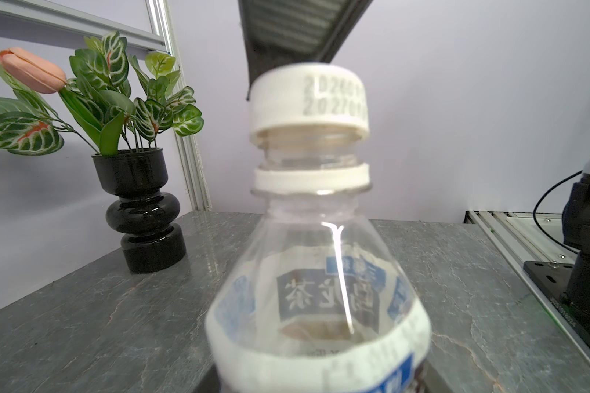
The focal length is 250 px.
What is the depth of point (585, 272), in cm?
25.9
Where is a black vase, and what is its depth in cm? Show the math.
Location: (133, 177)
Endpoints: (129, 150), (155, 270)
Size in pixels = √((155 − 129)² + (270 − 150)²) = 123 px
Real size ≈ 18.0 cm
Depth = focal length × real size / size in pixels = 250 × 18.0 / 123 = 36.6 cm
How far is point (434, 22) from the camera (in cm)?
47.8
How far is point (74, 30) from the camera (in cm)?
42.1
